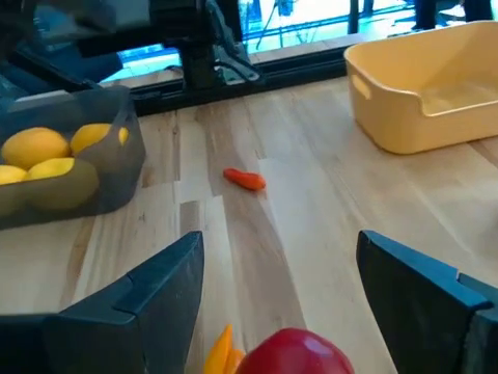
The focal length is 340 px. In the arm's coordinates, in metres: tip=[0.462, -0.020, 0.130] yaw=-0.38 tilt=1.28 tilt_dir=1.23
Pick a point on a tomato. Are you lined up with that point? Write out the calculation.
Tomato: at (296, 352)
Spot straight below the gripper: (300, 359)
Error right in the picture ≈ -0.002 m
Error up in the picture ≈ 0.005 m
Picture right, in the arm's axes = (cos(yaw), sin(yaw)) = (cos(-0.38), sin(-0.38)) = (0.929, -0.371)
Picture up, in the arm's axes = (-sin(yaw), cos(yaw)) = (0.371, 0.929)
Move = error right × picture right + error up × picture up = -0.002 × (0.929, -0.371) + 0.005 × (0.371, 0.929) = (0.000, 0.005) m
Target = tip + move = (0.462, -0.020) + (0.000, 0.005) = (0.462, -0.015) m
Distance to move = √(0.000² + 0.005²) = 0.005 m
Lined up (within 0.02 m)? 0.005 < 0.02, so yes
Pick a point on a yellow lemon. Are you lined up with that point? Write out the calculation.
Yellow lemon: at (35, 144)
Spot straight below the gripper: (300, 359)
Error right in the picture ≈ -0.262 m
Error up in the picture ≈ 0.241 m
Picture right, in the arm's axes = (cos(yaw), sin(yaw)) = (cos(-0.38), sin(-0.38)) = (0.929, -0.371)
Picture up, in the arm's axes = (-sin(yaw), cos(yaw)) = (0.371, 0.929)
Move = error right × picture right + error up × picture up = -0.262 × (0.929, -0.371) + 0.241 × (0.371, 0.929) = (-0.154, 0.321) m
Target = tip + move = (0.462, -0.020) + (-0.154, 0.321) = (0.308, 0.301) m
Distance to move = √((-0.154)² + 0.321²) = 0.356 m
Lined up (within 0.02 m)? 0.356 ≥ 0.02, so no
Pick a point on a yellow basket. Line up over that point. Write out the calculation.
Yellow basket: at (448, 87)
Spot straight below the gripper: (300, 359)
Error right in the picture ≈ 0.230 m
Error up in the picture ≈ 0.352 m
Picture right, in the arm's axes = (cos(yaw), sin(yaw)) = (cos(-0.38), sin(-0.38)) = (0.929, -0.371)
Picture up, in the arm's axes = (-sin(yaw), cos(yaw)) = (0.371, 0.929)
Move = error right × picture right + error up × picture up = 0.230 × (0.929, -0.371) + 0.352 × (0.371, 0.929) = (0.344, 0.242) m
Target = tip + move = (0.462, -0.020) + (0.344, 0.242) = (0.806, 0.222) m
Distance to move = √(0.344² + 0.242²) = 0.421 m
Lined up to begin with (within 0.02 m)? 0.421 ≥ 0.02, so no
